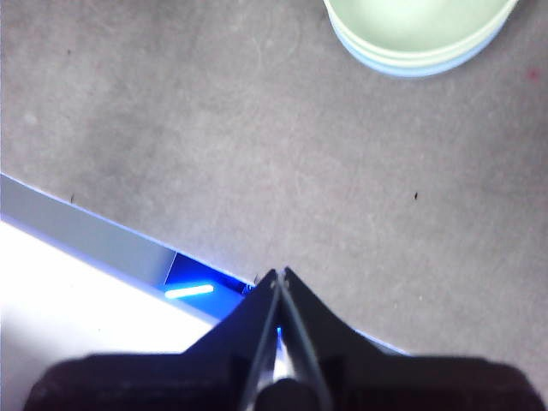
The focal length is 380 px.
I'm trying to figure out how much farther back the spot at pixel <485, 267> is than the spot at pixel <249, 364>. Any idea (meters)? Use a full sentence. Behind the spot at pixel <249, 364>, at a greater camera distance, sits the spot at pixel <485, 267>, by 0.245 m.
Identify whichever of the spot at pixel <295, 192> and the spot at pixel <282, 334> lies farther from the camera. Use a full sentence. Comparing how far the spot at pixel <295, 192> and the spot at pixel <282, 334> are from the camera, the farther is the spot at pixel <295, 192>.
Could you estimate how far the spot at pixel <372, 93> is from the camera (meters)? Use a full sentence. The camera sees the spot at pixel <372, 93> at a depth of 0.346 m.
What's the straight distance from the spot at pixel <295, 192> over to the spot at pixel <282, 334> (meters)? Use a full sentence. The real-world distance between the spot at pixel <295, 192> and the spot at pixel <282, 334> is approximately 0.248 m.
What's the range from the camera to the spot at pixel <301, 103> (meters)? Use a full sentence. The z-distance from the camera to the spot at pixel <301, 103> is 0.361 m.
